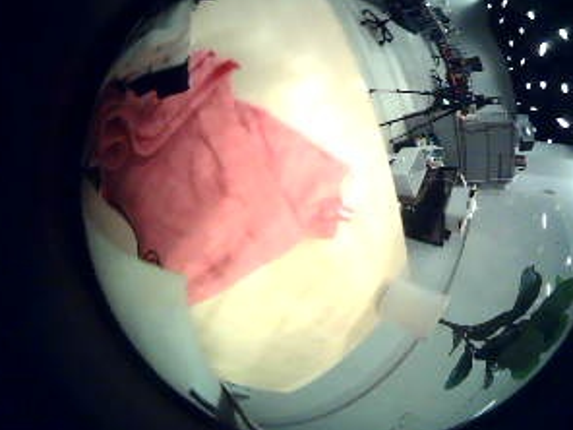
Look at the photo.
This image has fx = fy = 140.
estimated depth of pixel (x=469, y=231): 60.5 cm
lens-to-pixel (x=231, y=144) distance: 16.7 cm
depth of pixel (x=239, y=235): 18.2 cm
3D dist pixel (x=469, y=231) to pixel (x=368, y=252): 136.6 cm
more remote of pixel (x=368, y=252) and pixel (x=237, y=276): Pixel (x=368, y=252)
